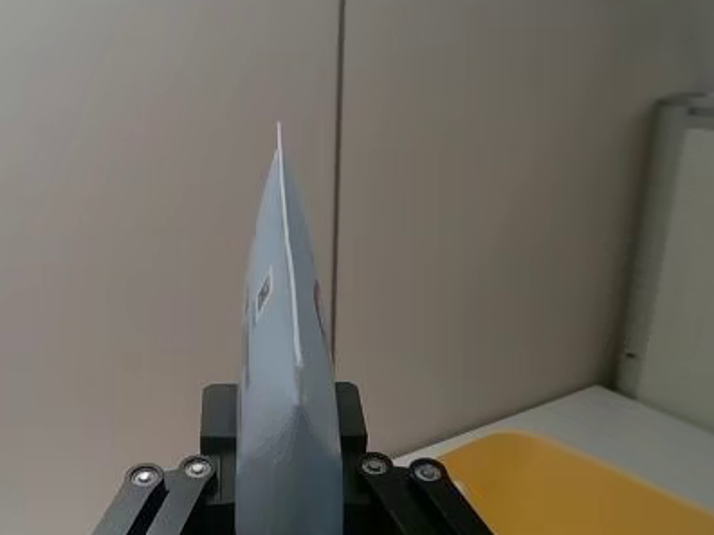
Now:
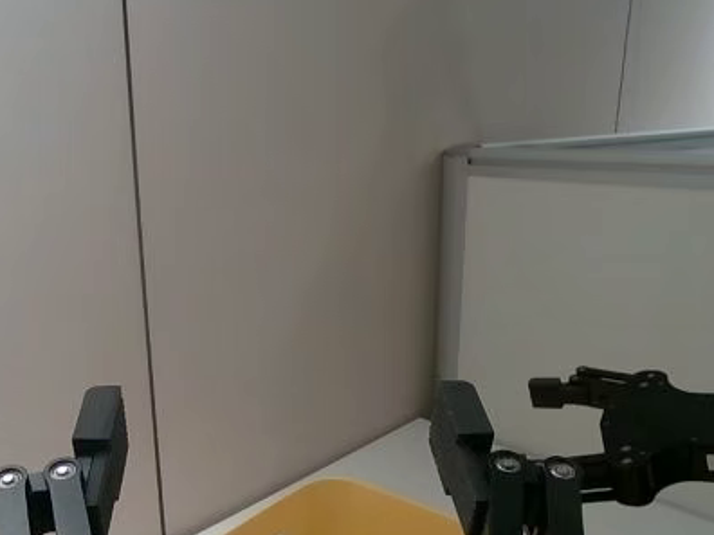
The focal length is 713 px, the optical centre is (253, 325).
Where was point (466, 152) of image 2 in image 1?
[687, 101]
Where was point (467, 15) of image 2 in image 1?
out of view
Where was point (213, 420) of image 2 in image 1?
[388, 366]
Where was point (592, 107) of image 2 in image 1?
out of view
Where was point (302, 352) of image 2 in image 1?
[483, 306]
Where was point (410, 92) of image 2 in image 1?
[630, 34]
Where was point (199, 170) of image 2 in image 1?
[401, 111]
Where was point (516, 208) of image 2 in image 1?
out of view
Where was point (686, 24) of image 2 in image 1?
out of view
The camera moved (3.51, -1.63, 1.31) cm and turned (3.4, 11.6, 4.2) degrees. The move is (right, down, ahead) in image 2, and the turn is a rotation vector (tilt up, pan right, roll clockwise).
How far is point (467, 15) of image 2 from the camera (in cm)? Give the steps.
Match in image 1: out of view, so can't triangulate
Depth ≈ 77.7 cm
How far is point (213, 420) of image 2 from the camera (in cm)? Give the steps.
Match in image 1: (388, 366)
Lens distortion: small
Without the rotation = (388, 366) rotated by (-3.4, -11.6, -4.2) degrees = (247, 403)
Parallax in x = 247 − 213 = 34 px
Pixels from centre = 247 − 253 = -6 px
Depth = (focal length × move right − pixels from centre × move ahead) / parallax = (713 × 3.51 − (-6) × 1.31) / 34 = (2502.63 − (-7.86)) / 34 = 2510.49 / 34 = 73.8 cm
